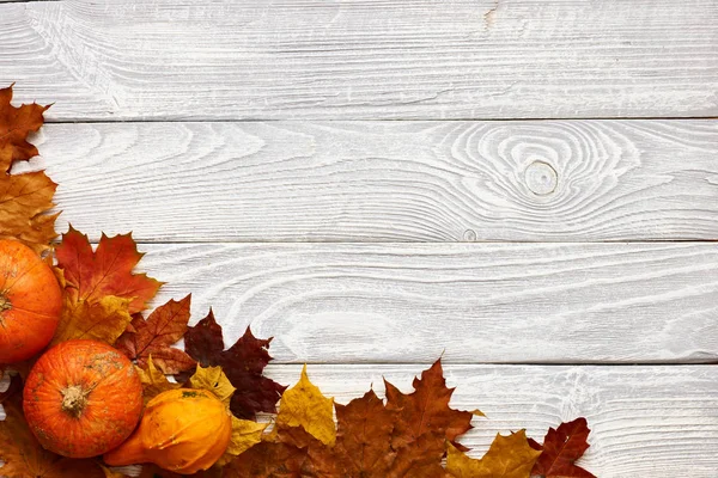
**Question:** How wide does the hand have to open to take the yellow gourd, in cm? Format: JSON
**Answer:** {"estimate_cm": 7.4}

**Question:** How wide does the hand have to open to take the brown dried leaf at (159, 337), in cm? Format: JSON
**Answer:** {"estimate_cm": 7.3}

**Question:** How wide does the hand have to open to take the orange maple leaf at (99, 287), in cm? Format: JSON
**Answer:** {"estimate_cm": 9.5}

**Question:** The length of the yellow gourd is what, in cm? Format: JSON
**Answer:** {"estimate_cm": 11.4}

